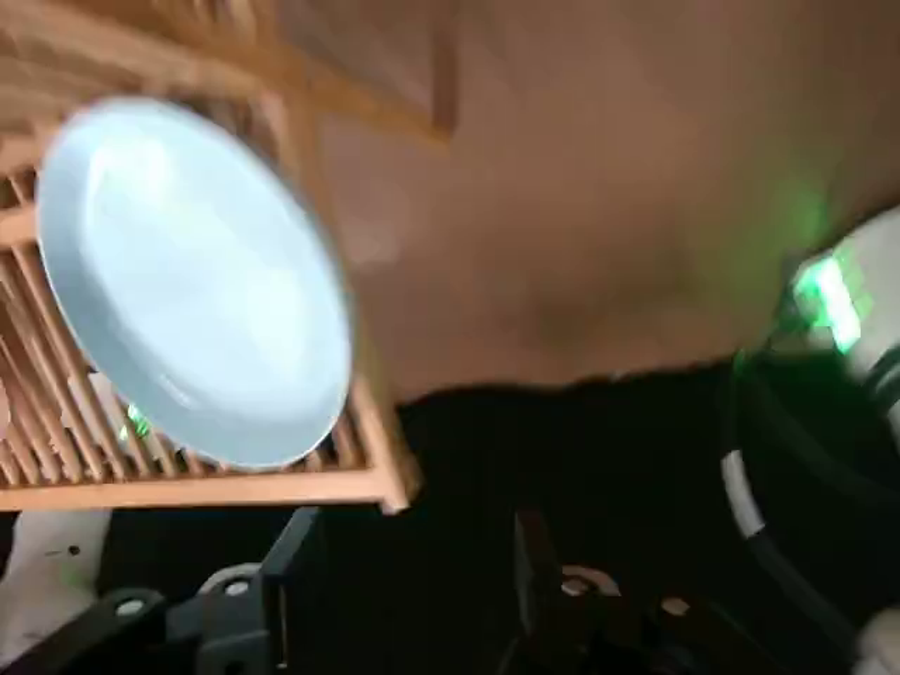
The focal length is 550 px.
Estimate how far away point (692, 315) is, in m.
0.597
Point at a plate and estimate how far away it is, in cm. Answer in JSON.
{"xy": [194, 277], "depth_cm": 26.8}
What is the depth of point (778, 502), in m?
0.566
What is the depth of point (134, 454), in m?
0.341
